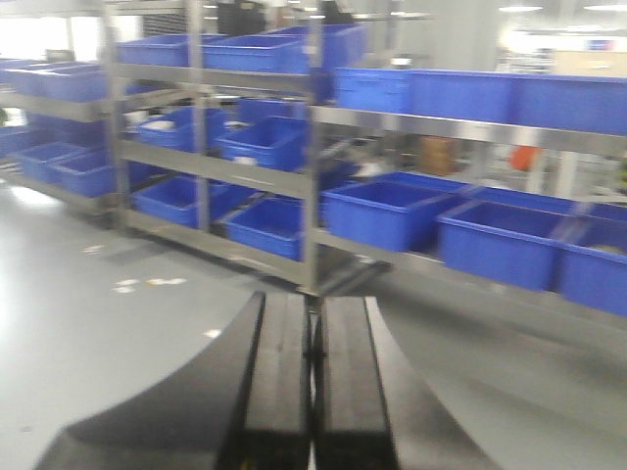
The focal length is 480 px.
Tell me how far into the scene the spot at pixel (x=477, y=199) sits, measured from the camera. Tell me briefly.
In camera coordinates, the spot at pixel (x=477, y=199) has a depth of 81.4in.
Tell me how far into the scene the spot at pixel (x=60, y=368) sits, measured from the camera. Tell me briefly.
In camera coordinates, the spot at pixel (x=60, y=368) has a depth of 65.9in.
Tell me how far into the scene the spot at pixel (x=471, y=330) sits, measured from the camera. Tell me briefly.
In camera coordinates, the spot at pixel (x=471, y=330) has a depth of 80.7in.
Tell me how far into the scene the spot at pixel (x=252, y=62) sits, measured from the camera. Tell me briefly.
In camera coordinates, the spot at pixel (x=252, y=62) has a depth of 82.8in.
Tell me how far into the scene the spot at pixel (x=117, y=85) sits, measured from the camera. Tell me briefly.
In camera coordinates, the spot at pixel (x=117, y=85) has a depth of 104.5in.
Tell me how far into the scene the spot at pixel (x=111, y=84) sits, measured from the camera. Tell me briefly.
In camera coordinates, the spot at pixel (x=111, y=84) has a depth of 104.1in.
